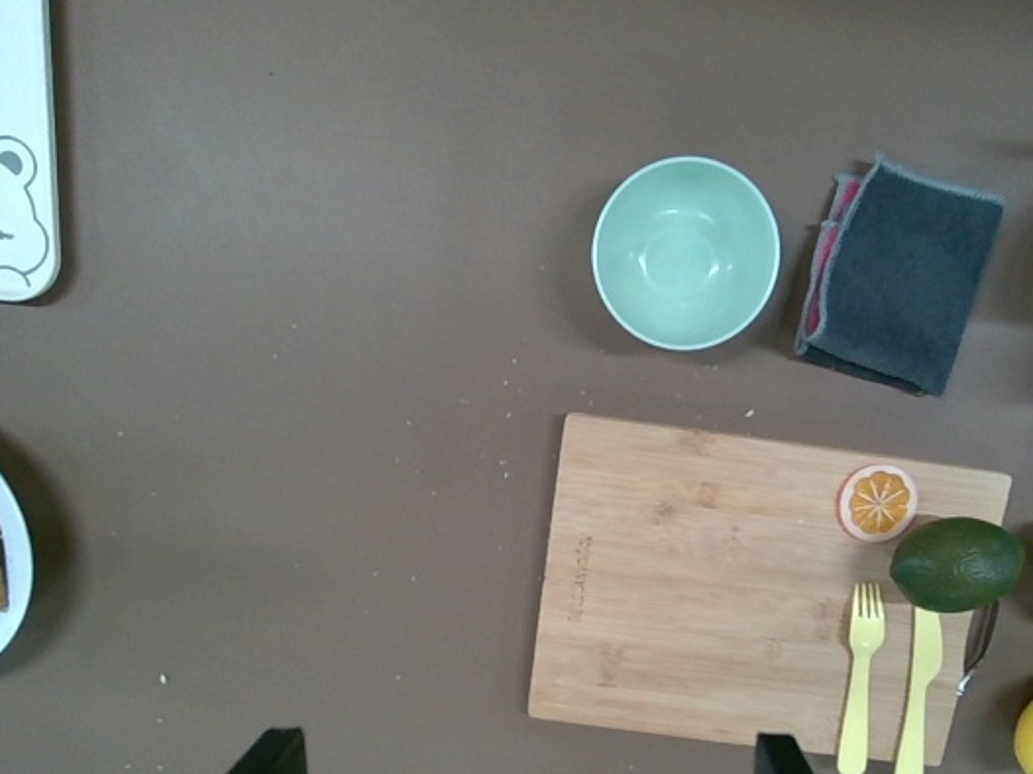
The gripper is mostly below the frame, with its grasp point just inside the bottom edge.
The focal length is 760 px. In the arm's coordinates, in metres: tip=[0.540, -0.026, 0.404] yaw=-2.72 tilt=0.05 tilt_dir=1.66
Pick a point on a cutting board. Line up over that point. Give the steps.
Cutting board: pixel (704, 568)
Spot straight below the gripper: (577, 466)
Offset right in the picture ≈ 0.092 m
Offset up in the picture ≈ -0.078 m
Picture right, in the arm's axes = (cos(yaw), sin(yaw)) = (cos(-2.72), sin(-2.72)) = (-0.912, -0.409)
Picture up, in the arm's axes = (-sin(yaw), cos(yaw)) = (0.409, -0.912)
Move = offset right × picture right + offset up × picture up = 0.092 × (-0.912, -0.409) + (-0.078) × (0.409, -0.912) = (-0.116, 0.034) m
Goal = tip + move = (0.540, -0.026) + (-0.116, 0.034) = (0.424, 0.008) m
Distance to move = √((-0.116)² + 0.034²) = 0.121 m
Lined up before moving (within 0.02 m)? 0.121 ≥ 0.02, so no
